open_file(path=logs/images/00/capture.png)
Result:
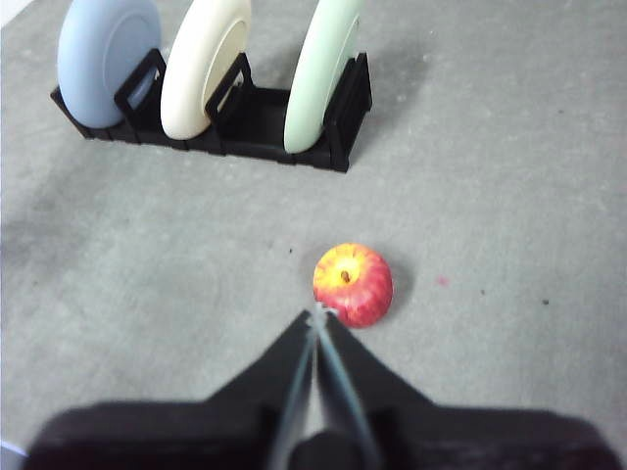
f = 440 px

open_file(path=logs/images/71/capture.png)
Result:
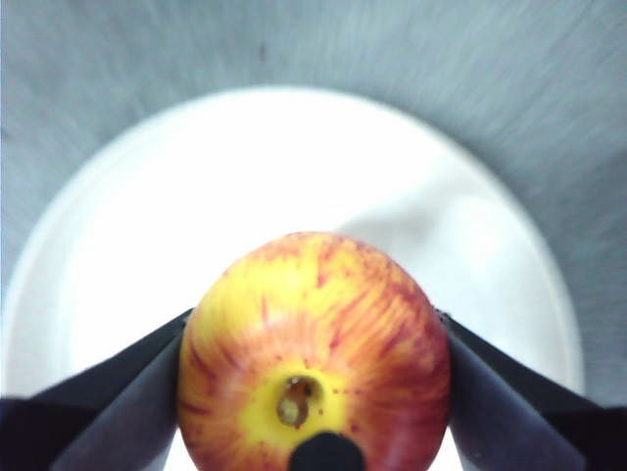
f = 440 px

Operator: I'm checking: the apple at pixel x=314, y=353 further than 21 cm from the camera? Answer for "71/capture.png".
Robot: no
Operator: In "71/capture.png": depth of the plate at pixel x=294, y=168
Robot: 17.4 cm
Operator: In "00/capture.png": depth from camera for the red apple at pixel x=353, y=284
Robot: 37.2 cm
